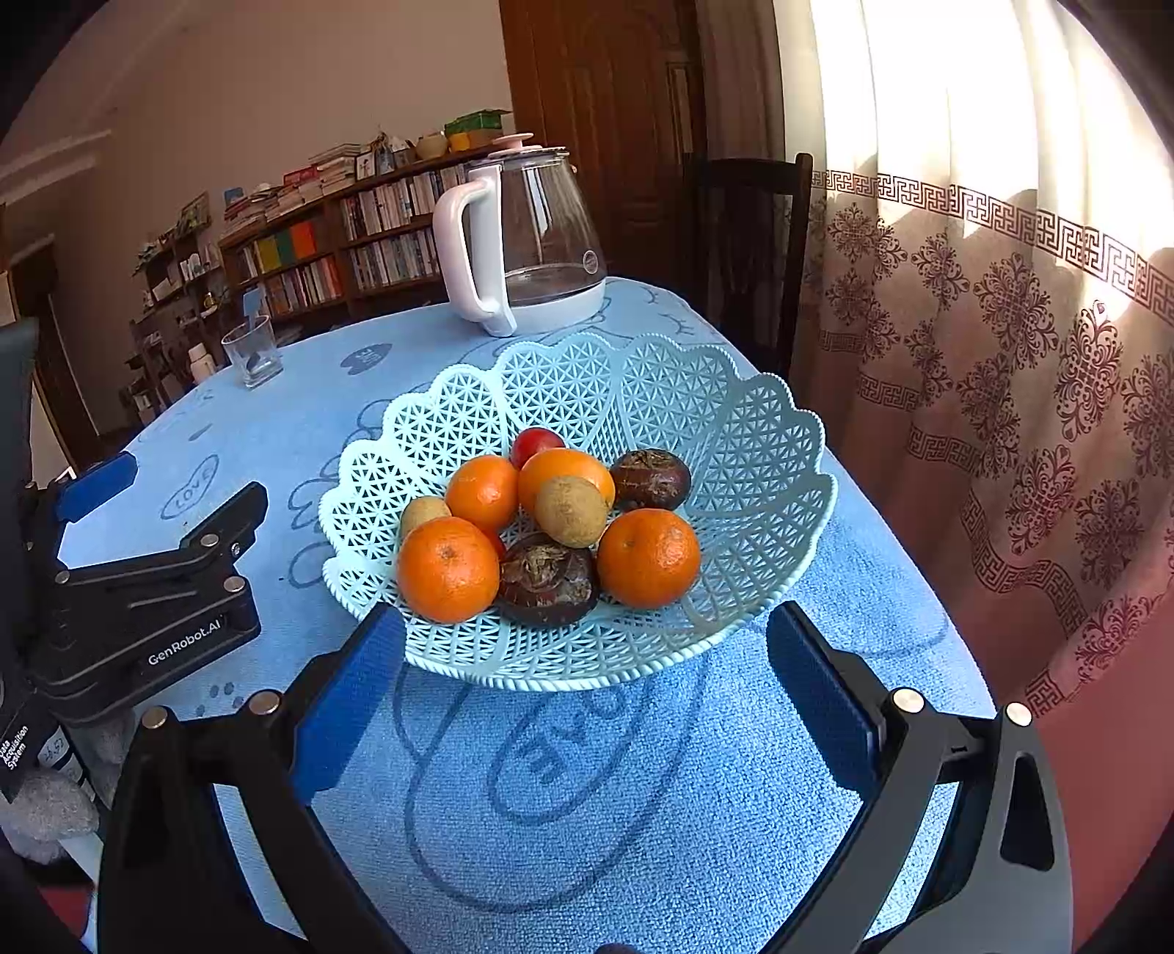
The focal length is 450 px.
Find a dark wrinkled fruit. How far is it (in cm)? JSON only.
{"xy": [548, 581], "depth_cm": 16.7}
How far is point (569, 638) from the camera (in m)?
0.165
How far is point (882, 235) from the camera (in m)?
0.578
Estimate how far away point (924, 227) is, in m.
0.511
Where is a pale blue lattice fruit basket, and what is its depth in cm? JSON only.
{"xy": [760, 501], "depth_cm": 18.7}
